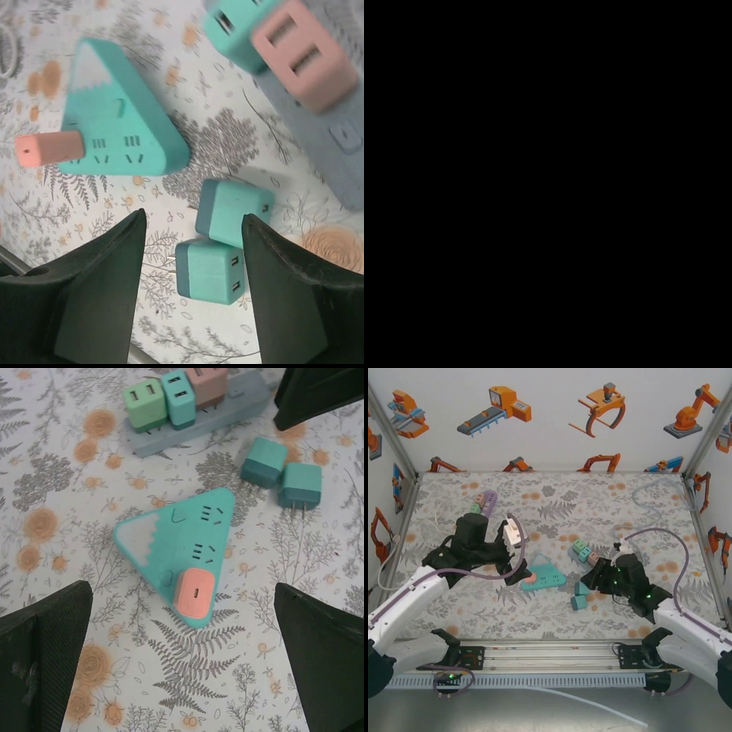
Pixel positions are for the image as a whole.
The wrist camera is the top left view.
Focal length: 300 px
The salmon plug at (45, 149) has a width of 3 cm.
Based on the photo, the length of the salmon plug at (45, 149) is estimated at 6 cm.
